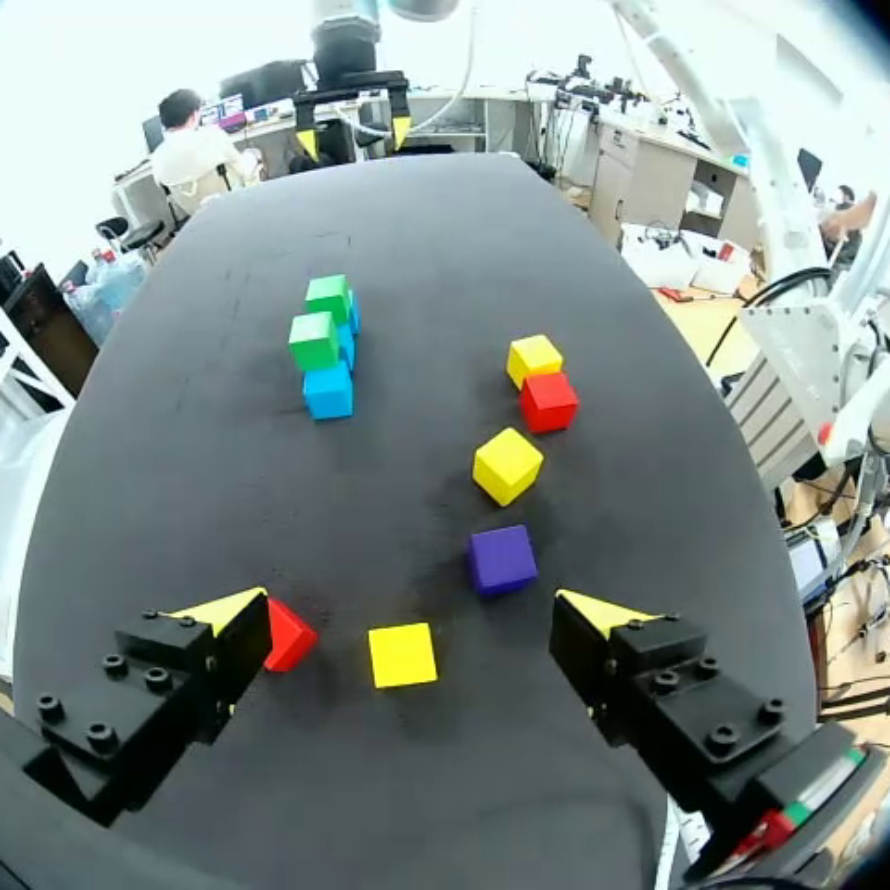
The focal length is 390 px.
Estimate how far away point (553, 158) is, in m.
2.004
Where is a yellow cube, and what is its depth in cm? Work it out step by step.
Position in the image: (508, 462)
Edges: (483, 443), (527, 486)
Span in the image = sqrt((527 - 483)^2 + (486 - 443)^2) = 62 px
Actual span: about 3.7 cm
Distance = focal length * actual span / span in the image = 390 * 3.7 / 62 = 23.3 cm
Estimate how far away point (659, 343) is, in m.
0.313
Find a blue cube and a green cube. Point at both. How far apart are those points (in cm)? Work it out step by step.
Blue cube: at (327, 390), depth: about 26.4 cm
Green cube: at (314, 332), depth: about 25.3 cm
Gap across the image: about 4.0 cm
Depth gap = 26.4 - 25.3 = 1.1 cm
Distance = sqrt(gap across the image^2 + depth gap^2) = sqrt(4.0^2 + 1.1^2) = 4.1 cm
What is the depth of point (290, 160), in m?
2.115
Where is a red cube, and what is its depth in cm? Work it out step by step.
Position in the image: (549, 399)
Edges: (545, 376), (554, 429)
Span in the image = sqrt((554 - 545)^2 + (429 - 376)^2) = 54 px
Actual span: about 3.7 cm
Distance = focal length * actual span / span in the image = 390 * 3.7 / 54 = 26.7 cm
